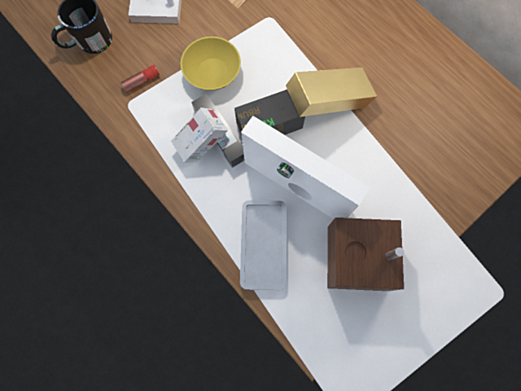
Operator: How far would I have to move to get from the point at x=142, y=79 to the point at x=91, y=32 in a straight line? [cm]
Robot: 11.8
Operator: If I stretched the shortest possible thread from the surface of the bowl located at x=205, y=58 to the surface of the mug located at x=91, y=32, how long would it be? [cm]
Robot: 15.4
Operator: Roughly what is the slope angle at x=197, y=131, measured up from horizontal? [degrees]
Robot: 36
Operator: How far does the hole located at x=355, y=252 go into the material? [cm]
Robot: 0.5
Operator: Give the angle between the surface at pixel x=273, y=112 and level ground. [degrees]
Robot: 0
